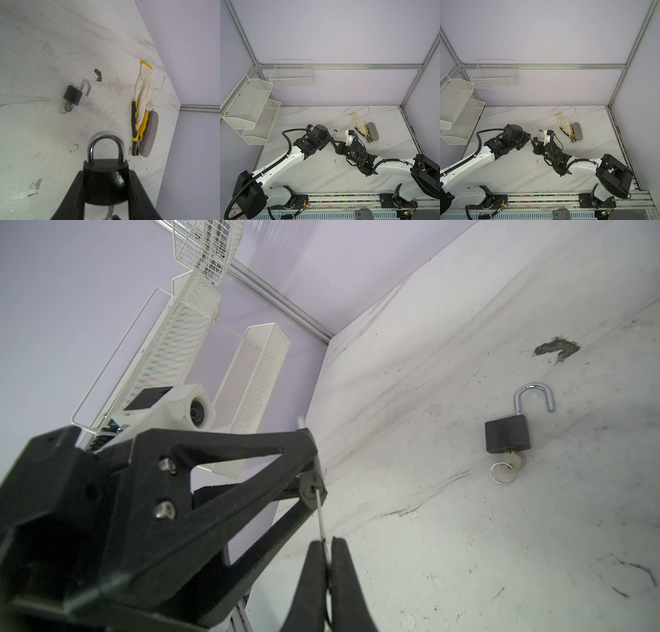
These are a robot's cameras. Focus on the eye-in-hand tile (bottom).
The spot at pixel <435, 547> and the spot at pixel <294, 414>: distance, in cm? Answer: 51.6 centimetres.
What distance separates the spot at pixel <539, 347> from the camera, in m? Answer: 0.224 metres.
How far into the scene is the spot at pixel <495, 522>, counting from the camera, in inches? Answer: 7.8 inches.
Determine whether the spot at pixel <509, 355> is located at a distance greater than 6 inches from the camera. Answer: Yes.
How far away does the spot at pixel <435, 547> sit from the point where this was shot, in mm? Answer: 232 millimetres.
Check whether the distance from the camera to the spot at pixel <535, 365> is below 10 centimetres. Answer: No.
